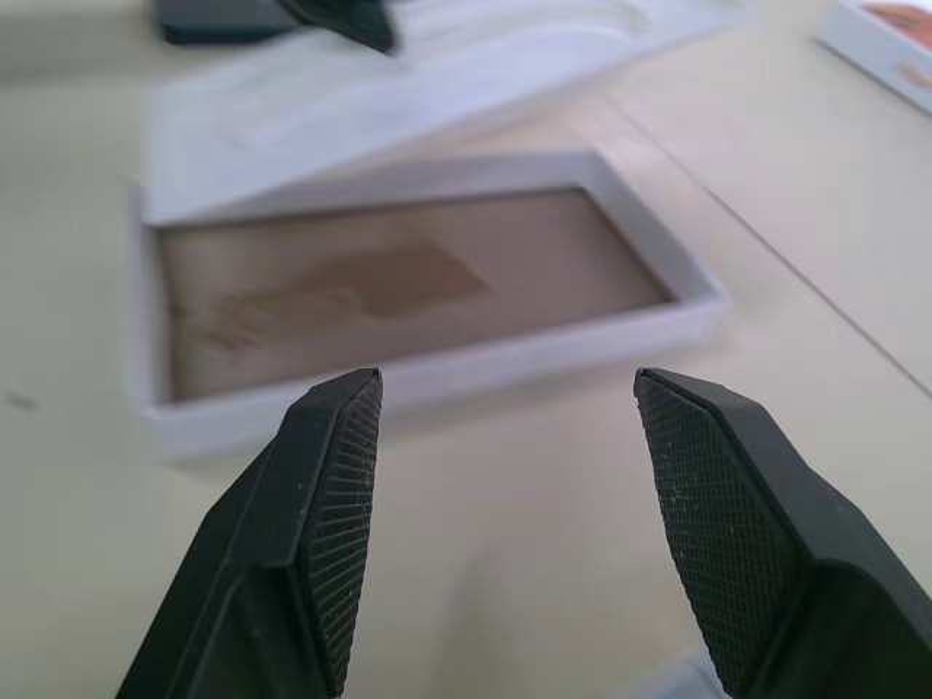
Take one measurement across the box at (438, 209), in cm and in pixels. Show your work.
Physical span ≈ 11.2 cm
Edges: (404, 54), (479, 391)
Span in the image = √((479 - 404)² + (391 - 54)²) = 345 px
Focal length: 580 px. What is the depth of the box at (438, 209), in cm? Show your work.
Distance = focal length × physical span / span in the image = 580 × 11.2 / 345 = 18.8 cm
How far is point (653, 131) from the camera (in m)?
0.334
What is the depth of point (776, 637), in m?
0.061
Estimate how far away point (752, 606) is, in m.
0.064
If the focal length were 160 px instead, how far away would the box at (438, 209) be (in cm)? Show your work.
Distance = focal length × physical span / span in the image = 160 × 11.2 / 345 = 5.2 cm
